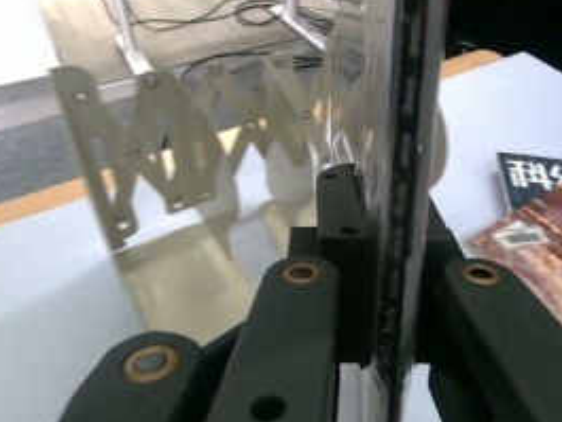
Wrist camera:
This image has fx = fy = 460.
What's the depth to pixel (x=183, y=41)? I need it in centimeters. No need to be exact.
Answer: 202
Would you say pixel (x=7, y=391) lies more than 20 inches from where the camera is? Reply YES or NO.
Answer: NO.
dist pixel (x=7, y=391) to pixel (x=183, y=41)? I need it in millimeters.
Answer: 1906
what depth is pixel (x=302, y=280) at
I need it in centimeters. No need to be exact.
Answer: 7
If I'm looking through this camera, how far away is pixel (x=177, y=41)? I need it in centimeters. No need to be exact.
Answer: 202
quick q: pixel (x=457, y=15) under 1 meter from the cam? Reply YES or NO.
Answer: NO.
